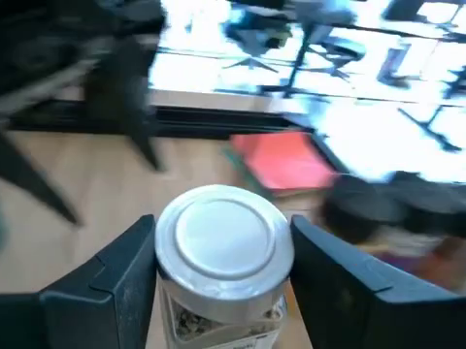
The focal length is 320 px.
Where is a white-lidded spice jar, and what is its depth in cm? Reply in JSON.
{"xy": [222, 267], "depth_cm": 9.1}
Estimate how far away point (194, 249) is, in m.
0.095
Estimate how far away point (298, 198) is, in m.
0.433
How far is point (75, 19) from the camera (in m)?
0.175
